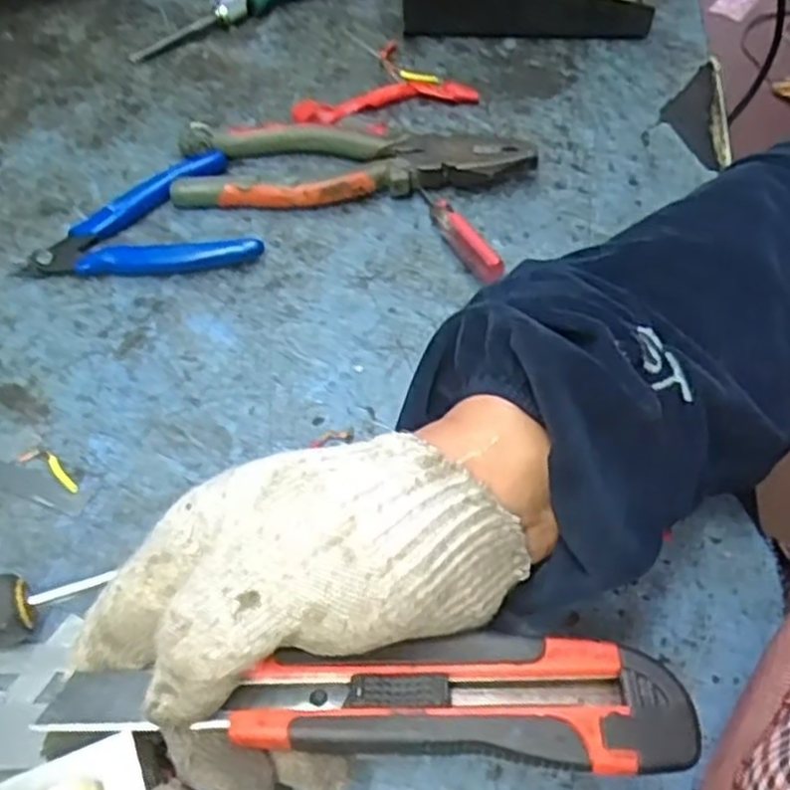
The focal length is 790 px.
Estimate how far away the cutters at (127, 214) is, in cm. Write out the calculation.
Edge pixels: (33, 254), (224, 171)
Physical size across the line of sight ≈ 11.0 cm
Apparent size = sqrt((224 - 33)^2 + (254 - 171)^2) = 208 px
Distance from the camera = focal length * physical size / apparent size = 790 * 11.0 / 208 = 41.8 cm
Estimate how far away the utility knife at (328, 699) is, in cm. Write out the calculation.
Edge pixels: (75, 674), (698, 720)
Physical size across the line of sight ≈ 19.8 cm
Apparent size = sqrt((698 - 75)^2 + (720 - 674)^2) = 625 px
Distance from the camera = focal length * physical size / apparent size = 790 * 19.8 / 625 = 25.0 cm
